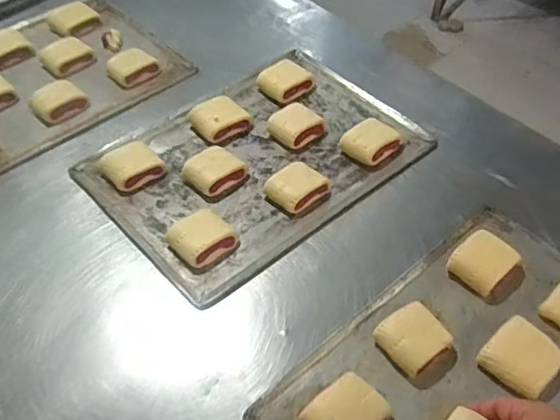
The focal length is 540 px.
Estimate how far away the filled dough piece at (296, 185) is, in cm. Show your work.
Edges: (276, 172), (317, 204)
True span ≈ 7.3 cm
Span in pixels = √((317 − 276)² + (204 − 172)²) = 52 px
Depth = focal length × true span ÷ span in pixels = 540 × 7.3 ÷ 52 = 75.8 cm
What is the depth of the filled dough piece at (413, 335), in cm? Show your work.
Edges: (392, 312), (432, 362)
True span ≈ 7.3 cm
Span in pixels = √((432 − 392)² + (362 − 312)²) = 64 px
Depth = focal length × true span ÷ span in pixels = 540 × 7.3 ÷ 64 = 61.6 cm
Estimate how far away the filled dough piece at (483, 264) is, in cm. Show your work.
Edges: (503, 240), (463, 285)
True span ≈ 7.5 cm
Span in pixels = √((503 − 463)² + (285 − 240)²) = 60 px
Depth = focal length × true span ÷ span in pixels = 540 × 7.5 ÷ 60 = 67.5 cm
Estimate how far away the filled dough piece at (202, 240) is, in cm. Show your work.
Edges: (177, 257), (227, 223)
True span ≈ 7.9 cm
Span in pixels = √((227 − 177)² + (257 − 223)²) = 60 px
Depth = focal length × true span ÷ span in pixels = 540 × 7.9 ÷ 60 = 71.1 cm
